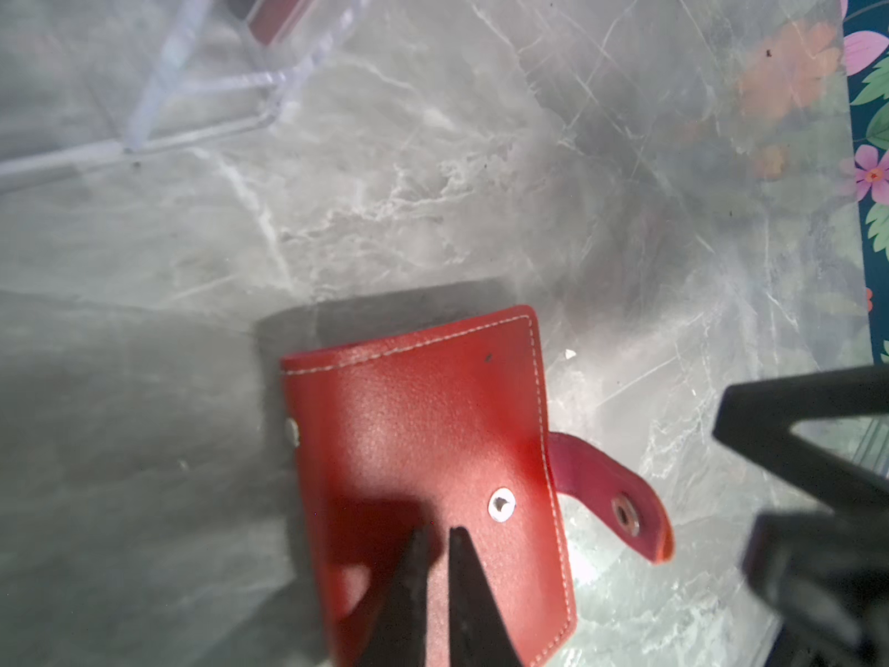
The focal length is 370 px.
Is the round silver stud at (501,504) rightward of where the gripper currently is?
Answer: yes
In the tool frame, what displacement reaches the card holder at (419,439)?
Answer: 0.5 cm to the left / 2.2 cm up / 1.3 cm forward
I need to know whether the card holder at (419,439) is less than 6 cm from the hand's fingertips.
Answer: yes
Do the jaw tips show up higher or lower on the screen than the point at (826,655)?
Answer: higher
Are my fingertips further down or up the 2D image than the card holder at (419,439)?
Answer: down
